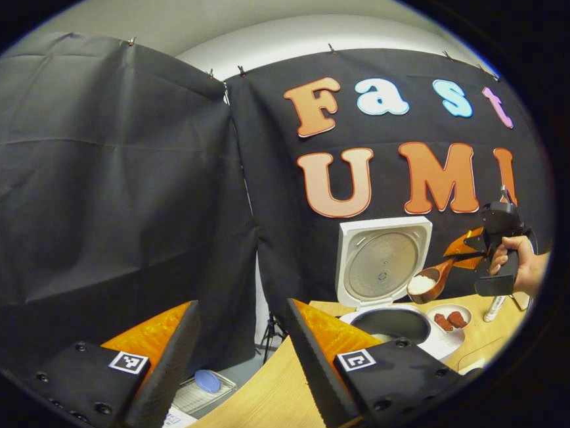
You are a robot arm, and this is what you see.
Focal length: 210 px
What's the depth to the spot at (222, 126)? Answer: 95.5 centimetres
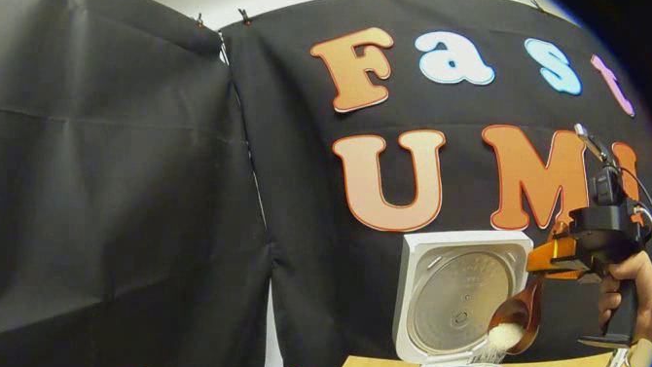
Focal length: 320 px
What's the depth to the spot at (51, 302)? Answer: 28.2 centimetres
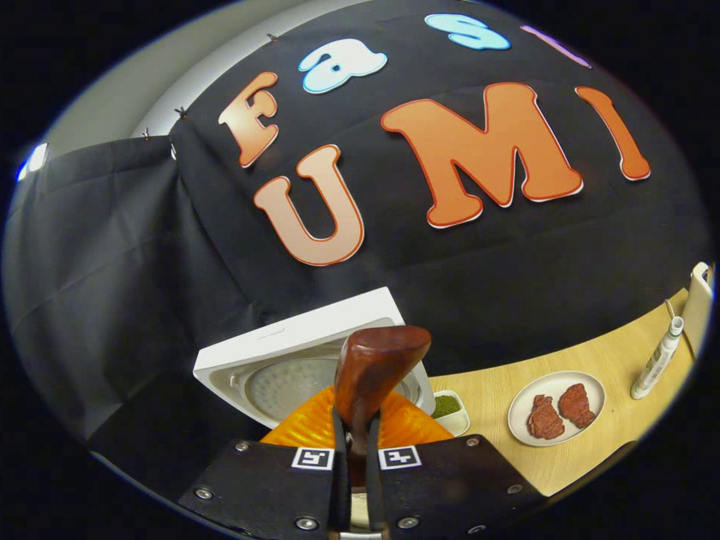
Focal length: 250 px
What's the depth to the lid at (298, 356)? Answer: 19.2 centimetres
